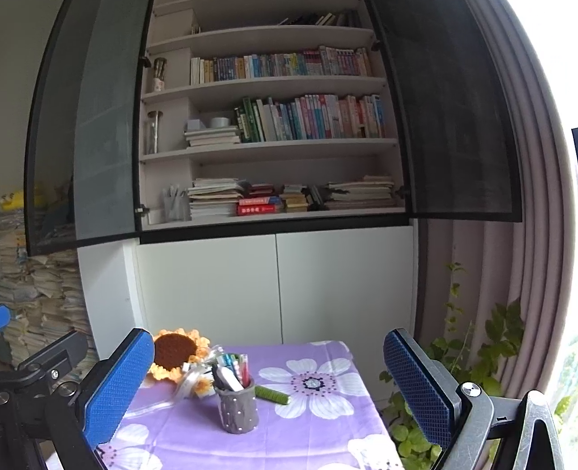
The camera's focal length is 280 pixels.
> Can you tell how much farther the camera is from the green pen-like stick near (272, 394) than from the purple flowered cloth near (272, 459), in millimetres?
162mm
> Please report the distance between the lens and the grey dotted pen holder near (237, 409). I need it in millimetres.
381mm
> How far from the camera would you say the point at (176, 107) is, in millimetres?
964mm
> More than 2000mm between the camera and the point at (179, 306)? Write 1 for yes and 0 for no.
0
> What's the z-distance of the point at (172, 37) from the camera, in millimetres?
932mm
